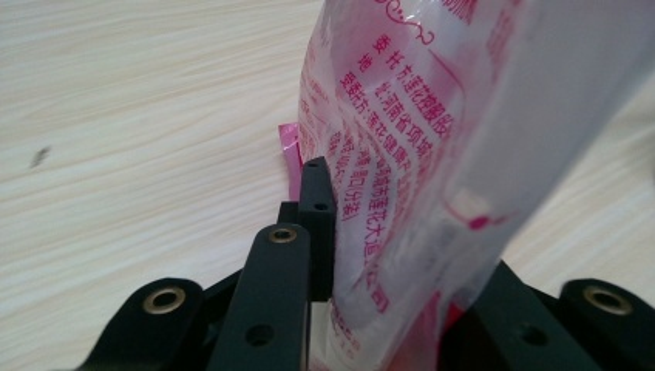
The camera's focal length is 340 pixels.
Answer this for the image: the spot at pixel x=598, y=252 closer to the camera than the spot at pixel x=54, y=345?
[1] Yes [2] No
[2] No
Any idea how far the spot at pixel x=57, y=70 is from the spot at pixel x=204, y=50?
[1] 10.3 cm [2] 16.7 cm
[1] 10.3 cm
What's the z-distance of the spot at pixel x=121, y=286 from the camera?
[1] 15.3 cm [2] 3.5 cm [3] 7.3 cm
[1] 15.3 cm
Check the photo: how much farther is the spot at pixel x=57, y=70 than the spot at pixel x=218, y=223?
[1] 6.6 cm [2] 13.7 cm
[1] 6.6 cm
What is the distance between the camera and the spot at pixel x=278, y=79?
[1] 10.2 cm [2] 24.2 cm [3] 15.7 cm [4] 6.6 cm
[2] 24.2 cm
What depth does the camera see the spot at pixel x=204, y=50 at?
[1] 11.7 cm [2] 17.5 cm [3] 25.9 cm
[3] 25.9 cm
